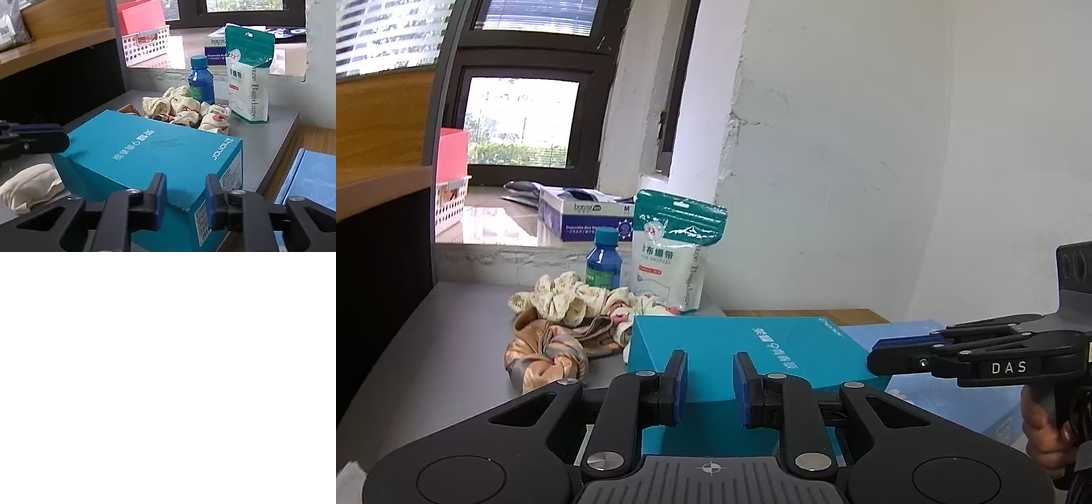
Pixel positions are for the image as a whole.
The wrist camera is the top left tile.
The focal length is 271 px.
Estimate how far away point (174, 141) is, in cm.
20.3
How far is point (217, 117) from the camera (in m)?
0.374
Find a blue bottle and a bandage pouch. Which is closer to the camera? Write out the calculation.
Blue bottle: pixel (201, 83), depth ~ 44.6 cm
Bandage pouch: pixel (248, 75), depth ~ 38.6 cm
Depths: 38.6 < 44.6
Answer: bandage pouch
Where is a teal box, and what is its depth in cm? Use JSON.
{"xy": [157, 147], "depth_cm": 19.8}
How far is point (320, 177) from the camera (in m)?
0.242
